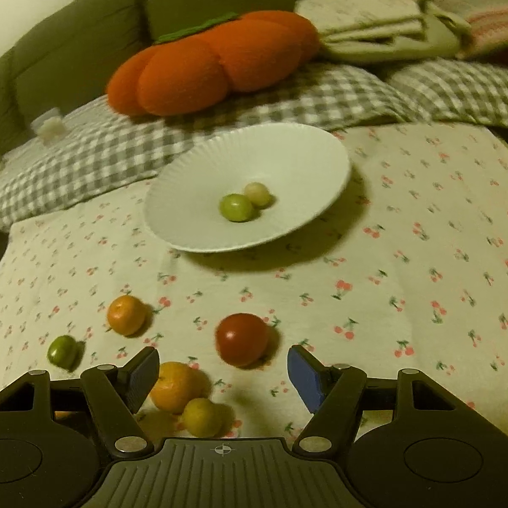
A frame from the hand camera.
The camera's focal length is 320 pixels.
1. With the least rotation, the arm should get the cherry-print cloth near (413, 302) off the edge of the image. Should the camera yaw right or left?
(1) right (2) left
2
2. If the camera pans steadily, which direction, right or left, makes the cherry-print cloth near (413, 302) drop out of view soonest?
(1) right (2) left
2
